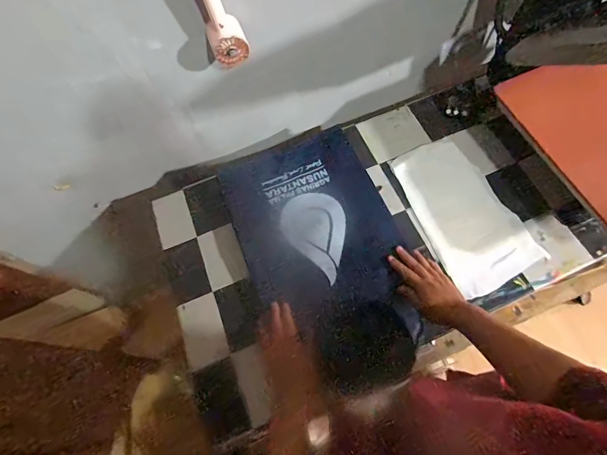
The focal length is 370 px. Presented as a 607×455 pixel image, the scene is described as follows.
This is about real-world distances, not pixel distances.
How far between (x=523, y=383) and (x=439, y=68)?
0.771m

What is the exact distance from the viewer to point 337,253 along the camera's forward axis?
0.725 metres

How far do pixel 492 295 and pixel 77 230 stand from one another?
96.5cm

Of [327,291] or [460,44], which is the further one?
[460,44]

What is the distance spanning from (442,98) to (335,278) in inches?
19.45

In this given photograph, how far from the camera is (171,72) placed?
0.706 meters

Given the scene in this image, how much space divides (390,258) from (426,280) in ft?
0.267

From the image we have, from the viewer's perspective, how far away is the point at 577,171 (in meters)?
1.028

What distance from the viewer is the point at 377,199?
760 mm

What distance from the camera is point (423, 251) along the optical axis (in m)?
0.722

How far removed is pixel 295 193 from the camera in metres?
0.795

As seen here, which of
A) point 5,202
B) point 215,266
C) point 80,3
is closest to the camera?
point 80,3

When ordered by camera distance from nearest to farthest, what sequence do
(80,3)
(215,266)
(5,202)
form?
(80,3) < (215,266) < (5,202)

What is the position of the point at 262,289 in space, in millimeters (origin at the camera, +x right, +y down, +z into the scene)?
(-76, 117, 726)

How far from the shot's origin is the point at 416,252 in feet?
2.325

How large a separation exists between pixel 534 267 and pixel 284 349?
1.646 feet

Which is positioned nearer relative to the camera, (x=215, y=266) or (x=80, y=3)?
(x=80, y=3)

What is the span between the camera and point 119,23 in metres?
0.614

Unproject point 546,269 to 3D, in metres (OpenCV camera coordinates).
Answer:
(0.472, 0.082, 0.677)

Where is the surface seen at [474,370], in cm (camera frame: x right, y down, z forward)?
(26.6, 22.2, 56.0)

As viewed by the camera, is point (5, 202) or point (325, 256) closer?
point (325, 256)

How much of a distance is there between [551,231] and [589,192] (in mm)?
542

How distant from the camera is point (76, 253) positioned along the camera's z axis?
3.273 feet
